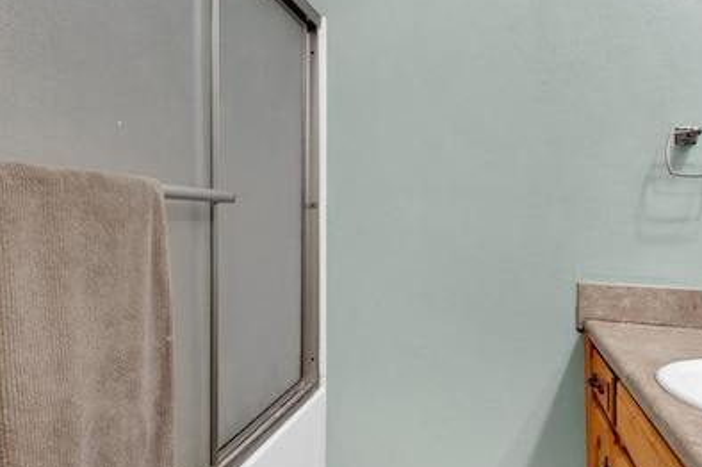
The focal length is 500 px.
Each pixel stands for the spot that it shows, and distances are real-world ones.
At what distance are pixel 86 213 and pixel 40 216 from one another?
0.27 ft

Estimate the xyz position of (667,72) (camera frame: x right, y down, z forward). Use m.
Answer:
(0.89, -0.46, 1.64)

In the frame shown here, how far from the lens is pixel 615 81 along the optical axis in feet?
5.47

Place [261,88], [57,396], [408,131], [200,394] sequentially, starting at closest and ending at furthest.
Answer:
[57,396]
[200,394]
[261,88]
[408,131]

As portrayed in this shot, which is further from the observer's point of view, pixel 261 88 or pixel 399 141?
pixel 399 141

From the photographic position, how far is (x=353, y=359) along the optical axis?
1.87 metres

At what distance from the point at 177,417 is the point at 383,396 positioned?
96 cm

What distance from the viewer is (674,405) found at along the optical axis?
0.91 m

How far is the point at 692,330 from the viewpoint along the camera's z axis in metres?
1.55

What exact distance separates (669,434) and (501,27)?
1.34 metres

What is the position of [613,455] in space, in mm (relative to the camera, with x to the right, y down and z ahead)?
(611, 533, 1311)

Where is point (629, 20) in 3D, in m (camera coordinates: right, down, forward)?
(0.80, -0.63, 1.66)

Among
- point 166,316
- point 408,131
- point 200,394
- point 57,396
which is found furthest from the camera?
point 408,131

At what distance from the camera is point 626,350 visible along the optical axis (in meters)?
1.29

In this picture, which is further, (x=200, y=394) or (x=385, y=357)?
(x=385, y=357)

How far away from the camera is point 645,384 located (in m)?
1.03

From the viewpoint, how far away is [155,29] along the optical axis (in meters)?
0.97

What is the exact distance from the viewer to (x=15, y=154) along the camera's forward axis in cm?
66

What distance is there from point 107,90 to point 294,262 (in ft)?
3.34

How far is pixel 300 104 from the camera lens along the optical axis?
1807 millimetres

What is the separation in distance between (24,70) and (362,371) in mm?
1490

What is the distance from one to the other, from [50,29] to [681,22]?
1.68 meters

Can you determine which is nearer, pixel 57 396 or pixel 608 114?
pixel 57 396
